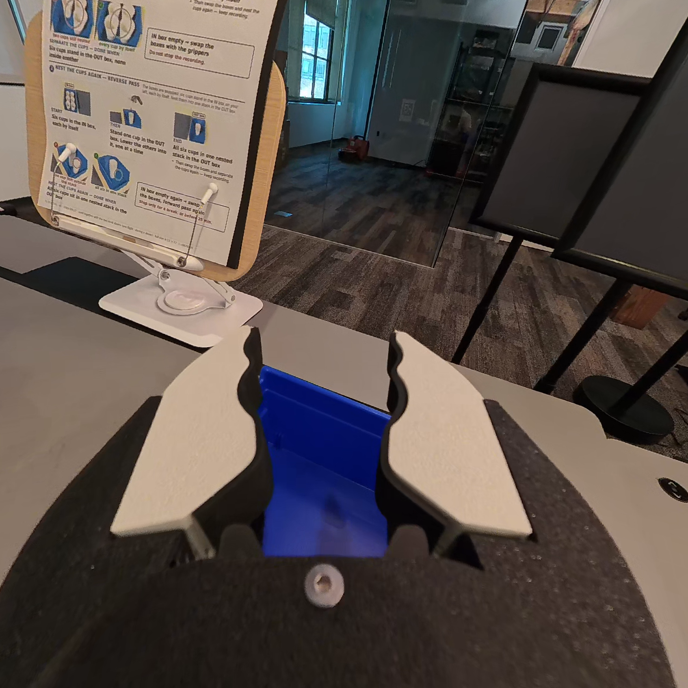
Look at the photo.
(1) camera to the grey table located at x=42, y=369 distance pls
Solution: ~0.387 metres
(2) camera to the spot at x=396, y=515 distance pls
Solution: ~0.070 metres
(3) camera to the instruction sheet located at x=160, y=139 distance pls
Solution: ~0.366 metres
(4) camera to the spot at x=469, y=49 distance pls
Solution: ~4.964 metres
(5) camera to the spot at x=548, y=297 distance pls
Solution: ~2.634 metres
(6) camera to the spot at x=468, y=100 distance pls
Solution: ~5.202 metres
